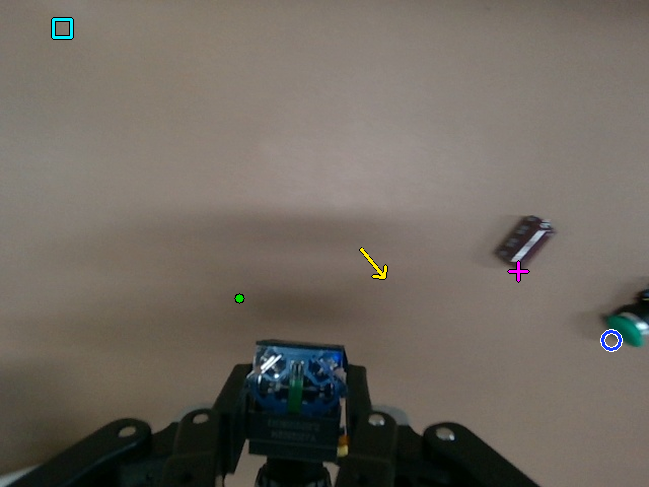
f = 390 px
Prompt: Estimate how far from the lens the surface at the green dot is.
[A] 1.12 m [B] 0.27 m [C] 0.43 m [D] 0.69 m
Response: C

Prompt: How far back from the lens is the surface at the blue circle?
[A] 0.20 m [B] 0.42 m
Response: B

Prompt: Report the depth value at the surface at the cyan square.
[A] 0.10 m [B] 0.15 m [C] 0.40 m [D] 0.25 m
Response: C

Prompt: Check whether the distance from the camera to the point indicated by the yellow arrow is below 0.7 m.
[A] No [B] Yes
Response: B

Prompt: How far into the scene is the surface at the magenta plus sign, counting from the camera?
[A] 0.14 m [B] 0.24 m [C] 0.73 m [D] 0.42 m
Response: D

